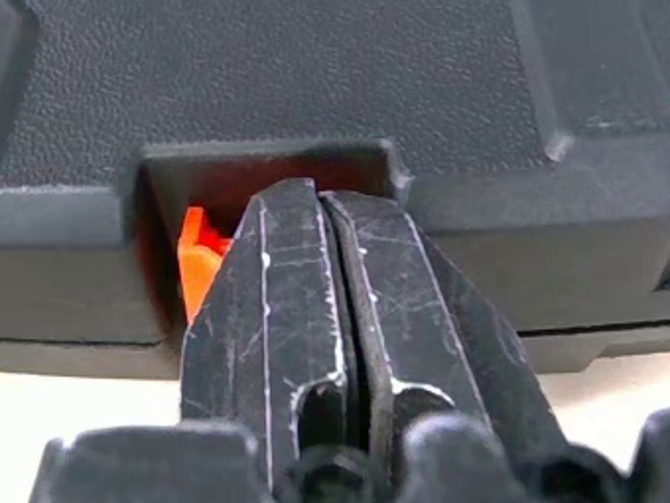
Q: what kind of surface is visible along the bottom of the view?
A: a pale, off-white surface
Q: how far between the point at [107, 225] and the orange latch at [200, 257]
A: Approx. 13 mm.
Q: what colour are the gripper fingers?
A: black with whitish scuffs
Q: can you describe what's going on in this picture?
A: a dark gripper with scuffed, closed fingers is right up against a dark textured plastic case. its tips are at a recess in the case's edge, where a bright plastic piece that looks like an orange latch is partly hidden behind them. a pale surface shows below the case.
Q: From this vantage point, how far off is the point at [75, 336]?
A: Approx. 128 mm.
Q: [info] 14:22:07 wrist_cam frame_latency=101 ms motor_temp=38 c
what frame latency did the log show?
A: the log showed a frame latency of 101 ms.
Q: Estimate depth: the orange latch at [200, 257].
A: Approx. 108 mm.
